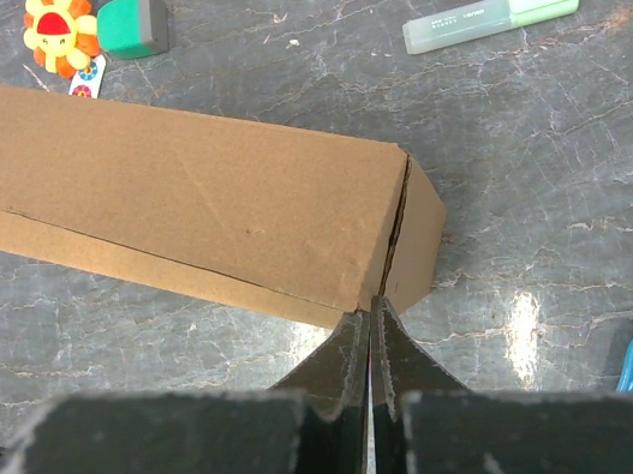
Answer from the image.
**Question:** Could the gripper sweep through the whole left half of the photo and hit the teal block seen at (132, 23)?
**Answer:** yes

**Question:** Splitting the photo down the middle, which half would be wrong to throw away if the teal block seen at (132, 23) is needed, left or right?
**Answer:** left

